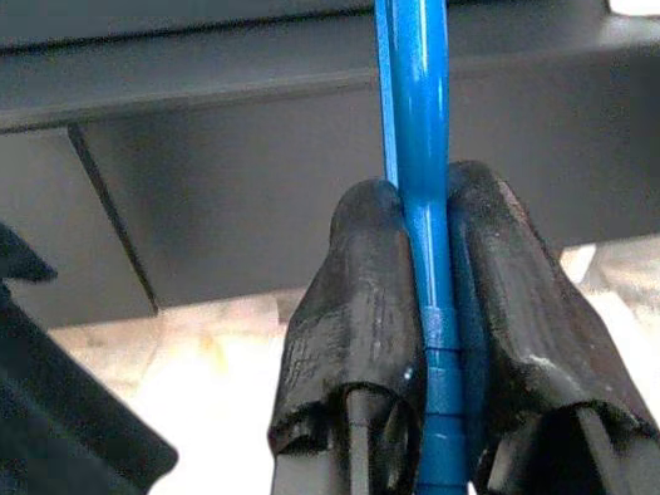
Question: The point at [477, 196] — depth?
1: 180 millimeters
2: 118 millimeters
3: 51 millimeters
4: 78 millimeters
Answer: 4

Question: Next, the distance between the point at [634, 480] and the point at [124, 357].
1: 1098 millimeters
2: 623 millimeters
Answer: 1

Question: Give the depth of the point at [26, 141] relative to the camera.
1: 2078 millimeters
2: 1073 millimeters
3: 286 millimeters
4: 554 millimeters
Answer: 4

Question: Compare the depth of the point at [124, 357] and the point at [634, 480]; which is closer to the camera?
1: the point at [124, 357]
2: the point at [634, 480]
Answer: 2

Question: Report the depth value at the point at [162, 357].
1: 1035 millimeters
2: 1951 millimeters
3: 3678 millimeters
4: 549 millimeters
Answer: 1

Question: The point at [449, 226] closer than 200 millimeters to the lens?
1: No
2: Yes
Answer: 2

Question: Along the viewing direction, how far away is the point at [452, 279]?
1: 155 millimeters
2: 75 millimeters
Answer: 2

